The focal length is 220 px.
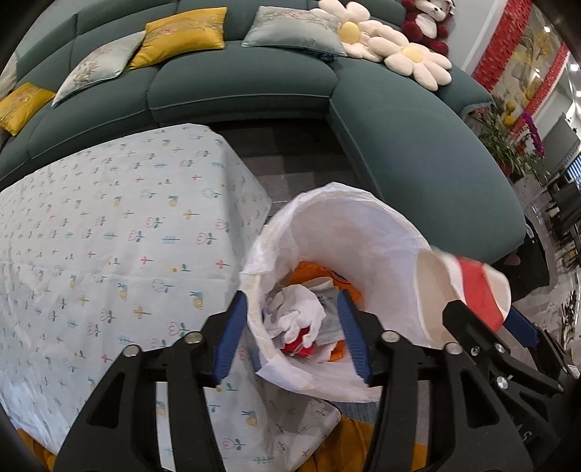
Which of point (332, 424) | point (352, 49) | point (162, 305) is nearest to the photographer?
point (162, 305)

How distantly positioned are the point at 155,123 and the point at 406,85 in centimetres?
106.7

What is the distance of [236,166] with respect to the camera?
15.13 inches

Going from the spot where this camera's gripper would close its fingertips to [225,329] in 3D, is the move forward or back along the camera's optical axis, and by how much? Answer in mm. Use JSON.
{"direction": "back", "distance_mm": 45}

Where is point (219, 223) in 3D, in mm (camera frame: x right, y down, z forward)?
(-87, -15, 264)

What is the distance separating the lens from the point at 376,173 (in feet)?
1.779

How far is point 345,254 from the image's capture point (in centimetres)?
38.1

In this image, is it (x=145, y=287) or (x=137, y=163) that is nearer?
(x=145, y=287)

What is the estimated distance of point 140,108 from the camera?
1.834 feet

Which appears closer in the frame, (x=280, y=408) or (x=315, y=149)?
(x=280, y=408)

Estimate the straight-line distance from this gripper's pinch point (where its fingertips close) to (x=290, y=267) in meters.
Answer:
0.198

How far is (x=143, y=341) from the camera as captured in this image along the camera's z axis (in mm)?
181

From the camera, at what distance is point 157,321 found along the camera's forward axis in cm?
19.5

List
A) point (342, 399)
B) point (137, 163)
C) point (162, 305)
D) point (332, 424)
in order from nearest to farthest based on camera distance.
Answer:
point (342, 399) → point (162, 305) → point (332, 424) → point (137, 163)

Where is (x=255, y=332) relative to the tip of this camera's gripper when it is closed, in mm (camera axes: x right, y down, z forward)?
(-31, 51, 53)

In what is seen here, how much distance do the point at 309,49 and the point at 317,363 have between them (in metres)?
1.045

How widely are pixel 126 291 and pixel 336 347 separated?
0.336 metres

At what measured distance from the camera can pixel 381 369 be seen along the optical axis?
6.3 centimetres

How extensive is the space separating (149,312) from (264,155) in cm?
86.2

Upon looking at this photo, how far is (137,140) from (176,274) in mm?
285

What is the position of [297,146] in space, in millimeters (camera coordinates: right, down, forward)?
(32, -424, 1002)

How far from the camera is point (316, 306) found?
0.343 m

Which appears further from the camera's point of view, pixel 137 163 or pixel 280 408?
pixel 137 163

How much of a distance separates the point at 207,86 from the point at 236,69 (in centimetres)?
11.5

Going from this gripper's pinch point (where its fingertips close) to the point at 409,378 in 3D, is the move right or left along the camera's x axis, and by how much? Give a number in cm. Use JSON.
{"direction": "right", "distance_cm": 3.7}

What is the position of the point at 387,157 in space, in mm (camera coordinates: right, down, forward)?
(245, -201, 509)

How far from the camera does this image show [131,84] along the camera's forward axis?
51.8cm
